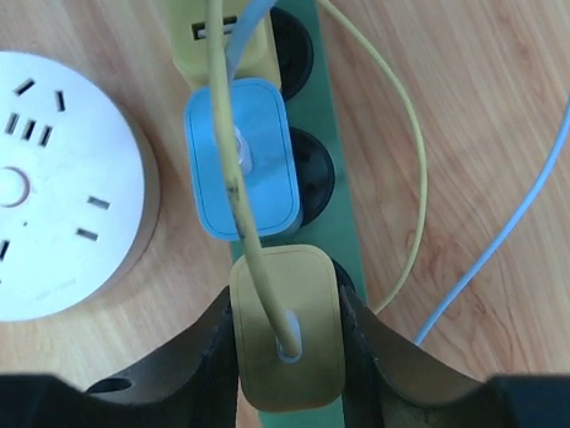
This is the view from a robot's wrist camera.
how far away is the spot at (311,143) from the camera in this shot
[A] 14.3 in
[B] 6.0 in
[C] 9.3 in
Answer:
B
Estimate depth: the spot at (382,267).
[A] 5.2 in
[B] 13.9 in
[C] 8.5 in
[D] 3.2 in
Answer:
C
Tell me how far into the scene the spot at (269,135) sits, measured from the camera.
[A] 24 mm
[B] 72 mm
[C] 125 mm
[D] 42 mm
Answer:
C
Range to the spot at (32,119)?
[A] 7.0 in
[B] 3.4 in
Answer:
A
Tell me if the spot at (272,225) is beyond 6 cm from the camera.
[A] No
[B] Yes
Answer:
B
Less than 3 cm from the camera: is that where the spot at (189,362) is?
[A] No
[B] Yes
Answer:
A
